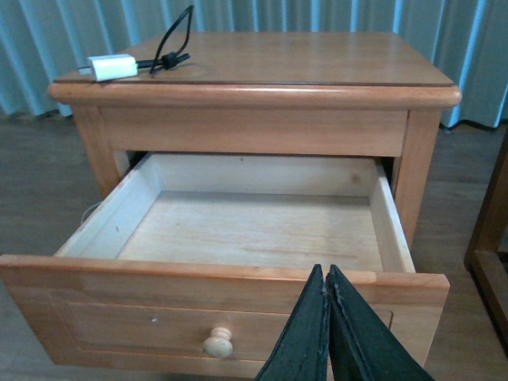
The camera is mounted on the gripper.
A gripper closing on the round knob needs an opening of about 2 cm.
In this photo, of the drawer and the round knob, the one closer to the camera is the round knob.
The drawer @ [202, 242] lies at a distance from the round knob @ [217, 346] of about 19 cm.
